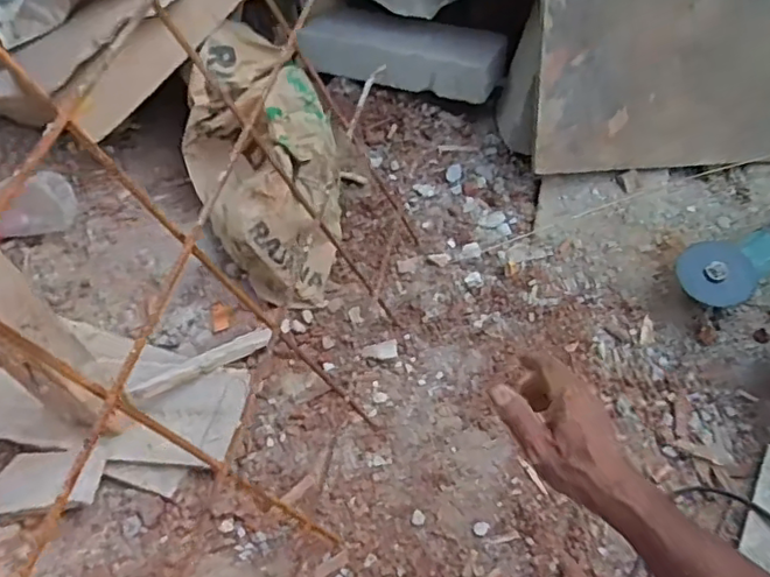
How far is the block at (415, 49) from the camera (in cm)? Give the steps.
Opposite edges: (298, 35), (505, 71)
Real size ~ 36.7 cm
Size in the image = sqrt((505 - 298)**2 + (71 - 35)**2) = 210 px
Focal length ~ 670 px
Depth = focal length * real size / size in the image = 670 * 36.7 / 210 = 117.1 cm
